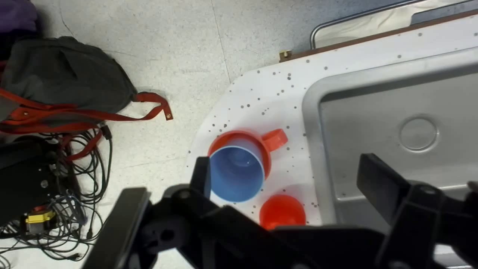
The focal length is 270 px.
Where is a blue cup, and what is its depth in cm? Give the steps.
Pixel: (238, 174)
Edges: (235, 138), (239, 201)
Size in pixels = sqrt((239 - 235)^2 + (201 - 138)^2) = 63 px
Actual size: about 5.0 cm
Distance from the camera = focal length * actual size / size in pixels = 270 * 5.0 / 63 = 21.4 cm
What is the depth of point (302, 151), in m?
0.273
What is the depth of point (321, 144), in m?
0.265
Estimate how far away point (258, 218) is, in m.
0.300
